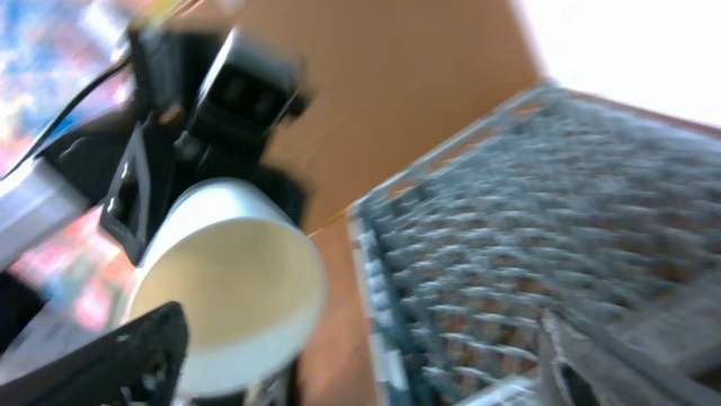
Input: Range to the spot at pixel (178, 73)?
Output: 259 mm.
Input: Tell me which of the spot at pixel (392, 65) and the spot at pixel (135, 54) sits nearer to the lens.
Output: The spot at pixel (135, 54).
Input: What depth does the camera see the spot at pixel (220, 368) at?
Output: 140 mm.
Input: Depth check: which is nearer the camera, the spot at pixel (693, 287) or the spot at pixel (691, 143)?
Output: The spot at pixel (693, 287).
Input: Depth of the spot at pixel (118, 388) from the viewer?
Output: 73 mm.
